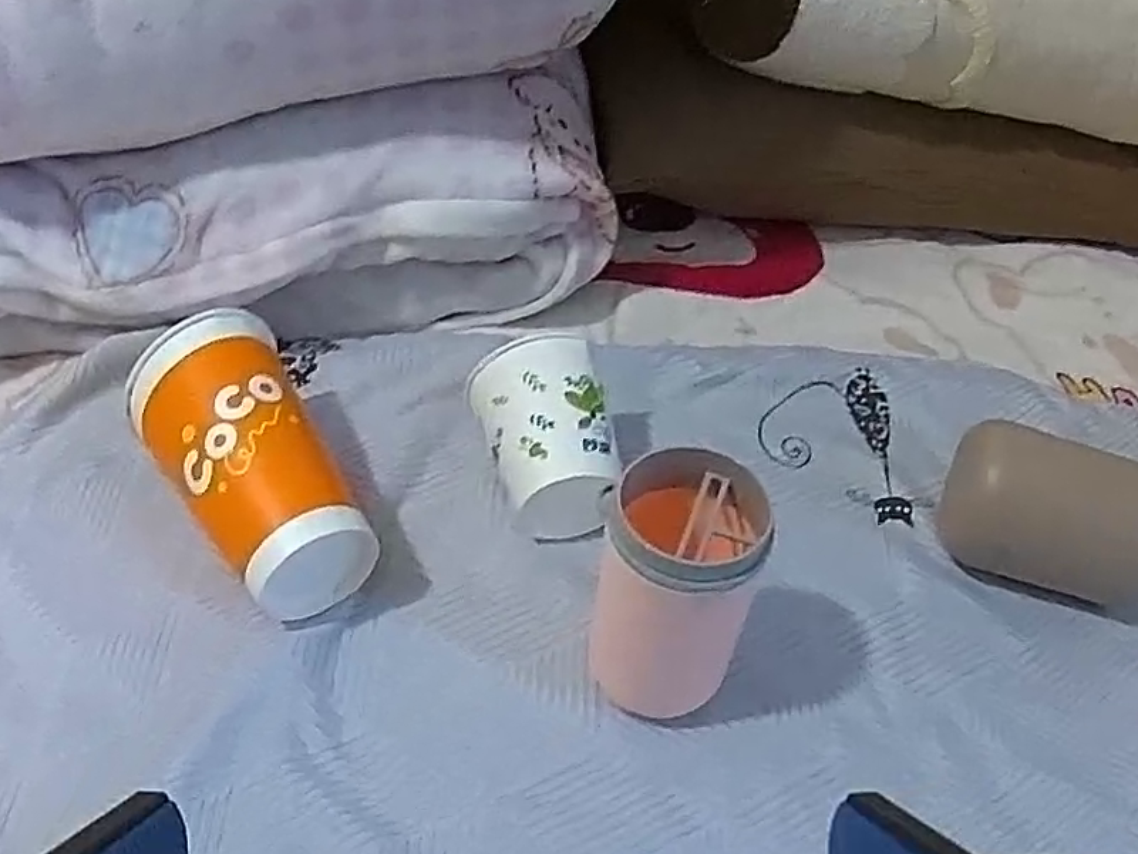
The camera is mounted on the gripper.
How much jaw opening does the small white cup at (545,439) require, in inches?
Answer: The small white cup at (545,439) is roughly 2.2 inches across.
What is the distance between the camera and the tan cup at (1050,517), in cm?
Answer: From the viewpoint of this photo, the tan cup at (1050,517) is 45.3 centimetres away.
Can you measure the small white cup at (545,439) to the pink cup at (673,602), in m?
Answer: A string stretched from the small white cup at (545,439) to the pink cup at (673,602) would measure 0.130 metres.
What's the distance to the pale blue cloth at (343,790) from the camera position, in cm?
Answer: The pale blue cloth at (343,790) sits 42.1 centimetres from the camera.
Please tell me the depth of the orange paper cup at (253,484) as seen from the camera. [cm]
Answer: The orange paper cup at (253,484) is at a depth of 44.3 centimetres.
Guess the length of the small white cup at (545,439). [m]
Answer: Judging from the image, the small white cup at (545,439) is about 0.099 metres long.
